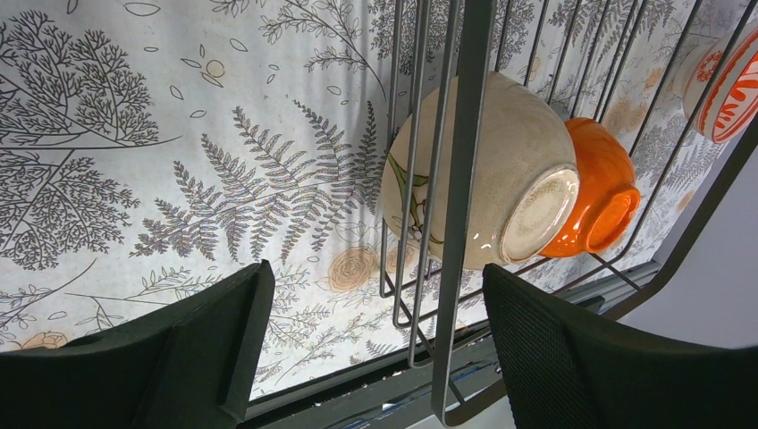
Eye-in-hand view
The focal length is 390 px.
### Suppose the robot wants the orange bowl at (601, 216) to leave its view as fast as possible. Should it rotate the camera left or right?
Left.

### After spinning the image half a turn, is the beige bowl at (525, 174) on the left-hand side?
Yes.

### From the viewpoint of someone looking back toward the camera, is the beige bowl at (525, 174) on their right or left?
Left.

